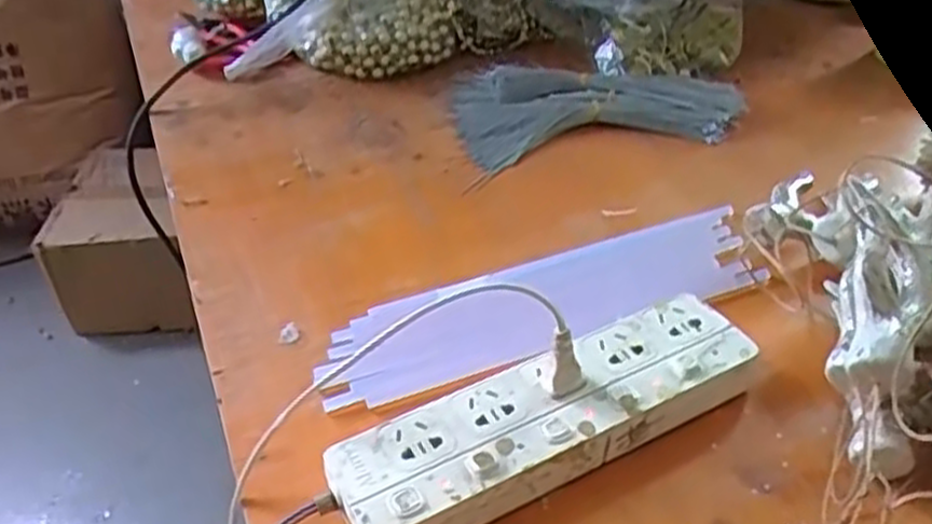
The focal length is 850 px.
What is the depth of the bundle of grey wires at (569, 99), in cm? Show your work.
Opposite edges: (458, 138), (741, 90)
True size ≈ 26.7 cm
Size in pixels = √((741 - 458)² + (138 - 90)²) = 287 px
Depth = focal length · true size / size in pixels = 850 · 26.7 / 287 = 79.1 cm
